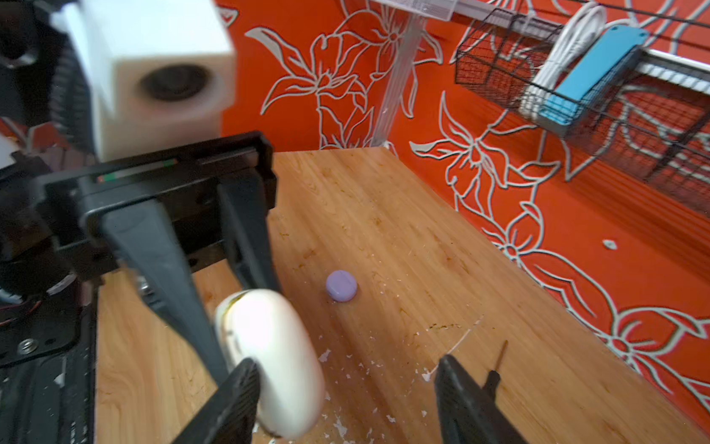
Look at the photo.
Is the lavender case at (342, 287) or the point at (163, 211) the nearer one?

the point at (163, 211)

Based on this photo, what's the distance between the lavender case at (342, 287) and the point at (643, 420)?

47.9 cm

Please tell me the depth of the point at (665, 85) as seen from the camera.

43.1 cm

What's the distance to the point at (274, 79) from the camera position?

66.0 cm

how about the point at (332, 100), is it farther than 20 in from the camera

yes

